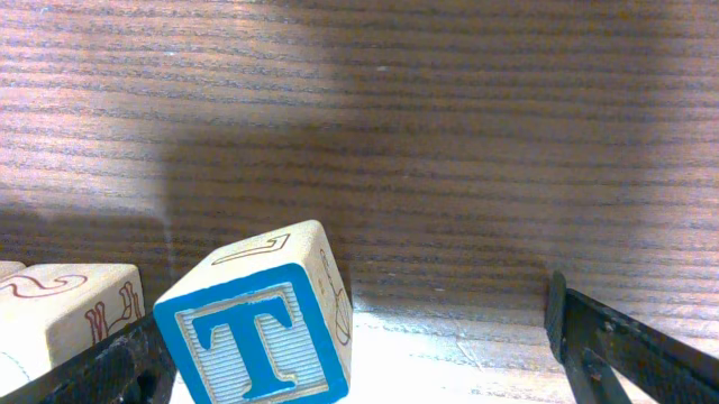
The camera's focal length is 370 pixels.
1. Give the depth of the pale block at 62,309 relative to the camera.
~0.073 metres.
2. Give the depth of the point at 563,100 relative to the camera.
~0.088 metres.
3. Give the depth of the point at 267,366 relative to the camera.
~0.069 metres.
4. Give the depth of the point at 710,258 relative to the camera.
~0.095 metres.
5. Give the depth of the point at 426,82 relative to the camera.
~0.087 metres.
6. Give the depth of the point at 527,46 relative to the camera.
~0.085 metres.
